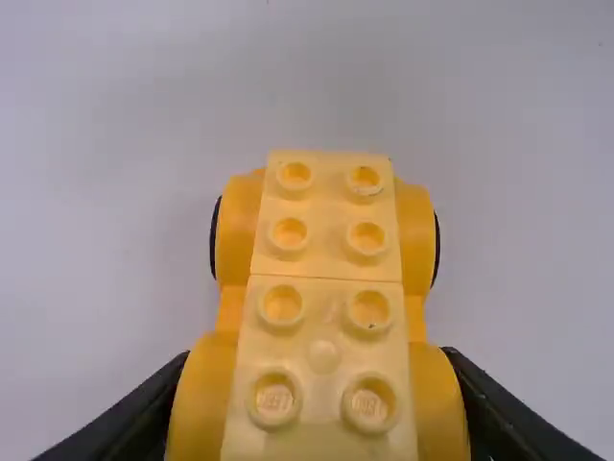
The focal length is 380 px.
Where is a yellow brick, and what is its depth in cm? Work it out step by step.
Pixel: (327, 220)
Edge pixels: (260, 211), (395, 218)
Size in the image = √((395 - 260)² + (218 - 211)²) = 135 px
Physical size ≈ 2.9 cm
Depth = focal length × physical size / size in the image = 380 × 2.9 / 135 = 8.2 cm
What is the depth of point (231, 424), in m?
0.061
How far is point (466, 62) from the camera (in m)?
0.187
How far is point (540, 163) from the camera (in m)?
0.149
